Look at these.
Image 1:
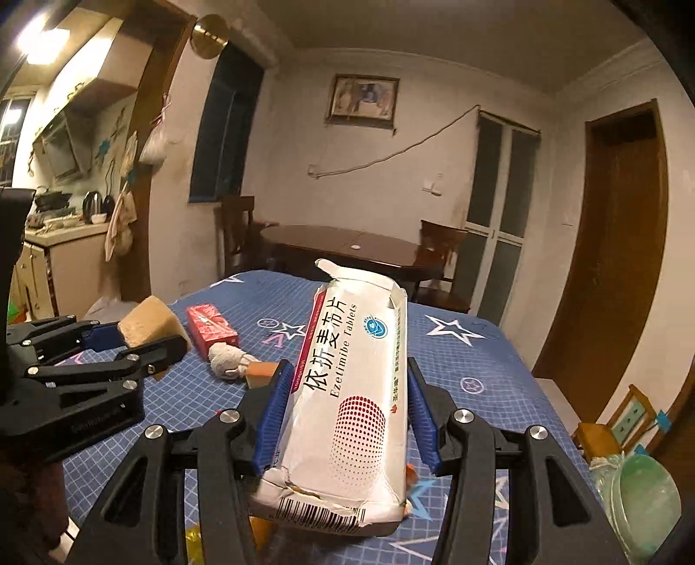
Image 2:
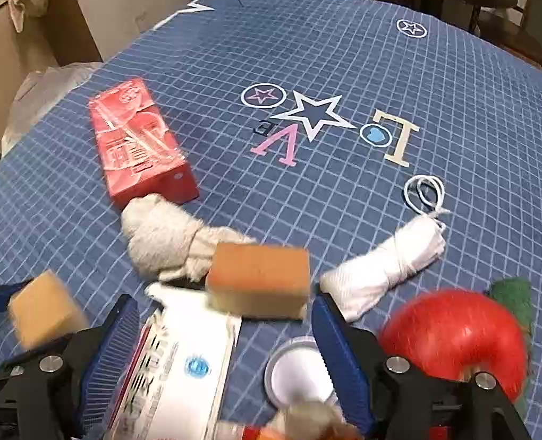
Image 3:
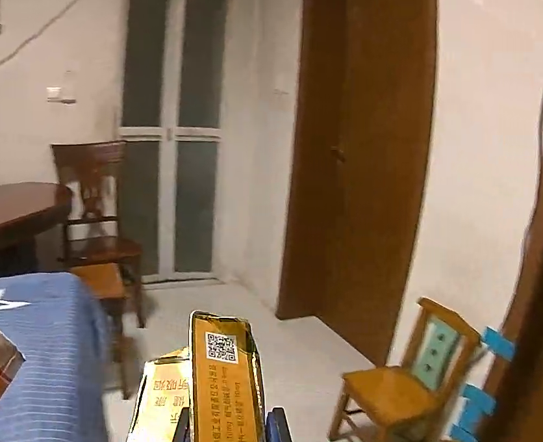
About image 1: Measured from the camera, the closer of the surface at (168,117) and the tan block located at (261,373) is the tan block located at (261,373).
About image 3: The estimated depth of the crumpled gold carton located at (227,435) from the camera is 96 mm.
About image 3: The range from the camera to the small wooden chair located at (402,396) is 1172 mm.
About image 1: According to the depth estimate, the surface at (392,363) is 114 mm from the camera.
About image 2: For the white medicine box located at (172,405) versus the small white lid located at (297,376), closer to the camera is the white medicine box.
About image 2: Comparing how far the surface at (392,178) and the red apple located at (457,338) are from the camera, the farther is the surface at (392,178).
